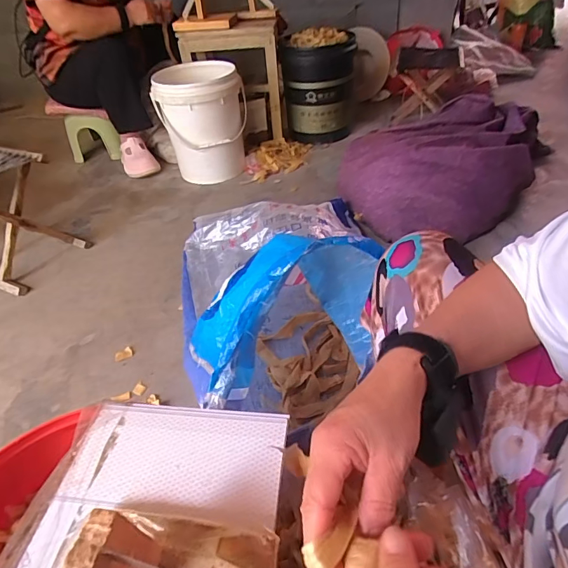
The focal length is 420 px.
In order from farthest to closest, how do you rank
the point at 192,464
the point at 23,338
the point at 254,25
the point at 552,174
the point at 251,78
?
the point at 251,78, the point at 254,25, the point at 552,174, the point at 23,338, the point at 192,464

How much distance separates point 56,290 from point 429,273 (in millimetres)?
1027

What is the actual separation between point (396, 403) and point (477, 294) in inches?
5.94

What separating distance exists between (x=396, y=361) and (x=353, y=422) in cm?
6.3

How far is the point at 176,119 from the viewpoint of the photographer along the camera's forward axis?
135.0cm

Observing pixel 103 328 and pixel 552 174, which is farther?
pixel 552 174

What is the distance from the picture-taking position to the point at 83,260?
4.031 ft

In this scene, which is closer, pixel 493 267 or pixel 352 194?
pixel 493 267

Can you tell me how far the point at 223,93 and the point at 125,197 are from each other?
0.509 meters

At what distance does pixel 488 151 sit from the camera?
1130mm

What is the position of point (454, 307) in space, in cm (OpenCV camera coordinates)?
(15.0, 2.1, 36.7)

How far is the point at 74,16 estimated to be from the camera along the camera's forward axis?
1.259 meters

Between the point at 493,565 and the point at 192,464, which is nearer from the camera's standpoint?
the point at 192,464

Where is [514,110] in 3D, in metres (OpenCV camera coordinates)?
(0.695, -0.521, 1.257)

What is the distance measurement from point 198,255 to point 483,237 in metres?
0.782

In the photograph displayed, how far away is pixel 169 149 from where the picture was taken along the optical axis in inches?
65.57

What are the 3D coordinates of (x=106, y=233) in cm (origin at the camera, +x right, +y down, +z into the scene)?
(-56.4, -16.0, 132.7)

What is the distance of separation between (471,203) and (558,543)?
948 millimetres

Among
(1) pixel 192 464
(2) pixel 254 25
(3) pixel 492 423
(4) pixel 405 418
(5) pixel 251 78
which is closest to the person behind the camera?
(4) pixel 405 418

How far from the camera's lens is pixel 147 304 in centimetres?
105.8

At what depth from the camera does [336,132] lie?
170.8 cm

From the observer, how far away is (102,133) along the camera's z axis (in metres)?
1.633

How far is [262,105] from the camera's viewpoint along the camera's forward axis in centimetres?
163.8
